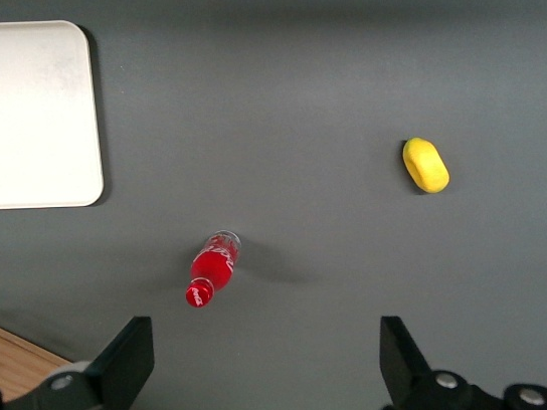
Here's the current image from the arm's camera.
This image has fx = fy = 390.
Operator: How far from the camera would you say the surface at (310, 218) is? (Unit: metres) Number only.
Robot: 0.602
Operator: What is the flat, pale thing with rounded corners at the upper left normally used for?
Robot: It is normally used for holding or carrying things.
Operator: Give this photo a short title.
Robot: Gripper above a sparse grey tabletop
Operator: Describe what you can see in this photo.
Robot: A small red bottle and a rounded yellow object lie apart on a plain grey surface. Part of a white tray shows at the upper left, and a bit of something wooden shows at the lower left. Two black gripper fingers reach in from the bottom edge.
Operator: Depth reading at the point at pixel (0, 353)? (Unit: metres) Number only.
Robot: 0.603
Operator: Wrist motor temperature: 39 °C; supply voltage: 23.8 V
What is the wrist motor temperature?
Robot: 39 °C
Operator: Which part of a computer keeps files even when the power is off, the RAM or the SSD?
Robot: The SSD
